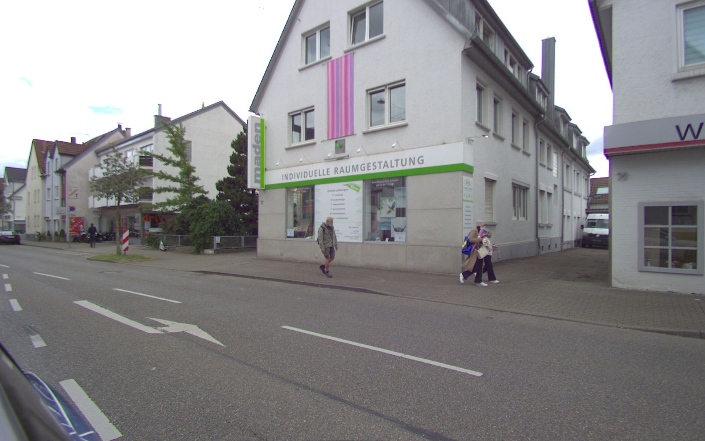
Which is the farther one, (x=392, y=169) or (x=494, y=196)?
(x=494, y=196)

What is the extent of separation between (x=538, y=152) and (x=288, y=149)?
1186cm

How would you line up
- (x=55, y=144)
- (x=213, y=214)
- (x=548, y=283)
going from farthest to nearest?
1. (x=55, y=144)
2. (x=213, y=214)
3. (x=548, y=283)

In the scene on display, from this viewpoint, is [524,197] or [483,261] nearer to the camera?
[483,261]

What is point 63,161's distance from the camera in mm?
39492

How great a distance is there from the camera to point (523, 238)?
15703mm

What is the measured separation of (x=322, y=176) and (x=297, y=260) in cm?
350

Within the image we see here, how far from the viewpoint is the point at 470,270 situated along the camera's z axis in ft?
29.8

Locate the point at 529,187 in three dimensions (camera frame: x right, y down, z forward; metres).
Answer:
(8.38, -1.41, 16.80)

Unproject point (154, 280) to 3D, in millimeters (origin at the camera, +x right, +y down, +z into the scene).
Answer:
(-5858, 1805, 11161)

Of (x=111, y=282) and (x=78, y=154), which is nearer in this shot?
(x=111, y=282)

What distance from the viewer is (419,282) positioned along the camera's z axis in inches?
387

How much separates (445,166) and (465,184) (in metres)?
0.78

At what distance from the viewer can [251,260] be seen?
651 inches

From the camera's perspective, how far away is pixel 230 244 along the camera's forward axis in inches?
815

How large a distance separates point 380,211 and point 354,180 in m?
1.45

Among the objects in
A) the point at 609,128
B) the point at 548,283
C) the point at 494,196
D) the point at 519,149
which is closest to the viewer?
the point at 609,128

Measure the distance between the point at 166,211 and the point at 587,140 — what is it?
36.1 meters

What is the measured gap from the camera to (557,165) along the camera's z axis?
22.0 metres

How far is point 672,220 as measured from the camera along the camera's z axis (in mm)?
8436

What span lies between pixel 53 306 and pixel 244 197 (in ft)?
47.3

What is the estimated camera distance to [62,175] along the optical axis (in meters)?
38.7

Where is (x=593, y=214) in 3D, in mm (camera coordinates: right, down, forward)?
(18426, -368, 27421)
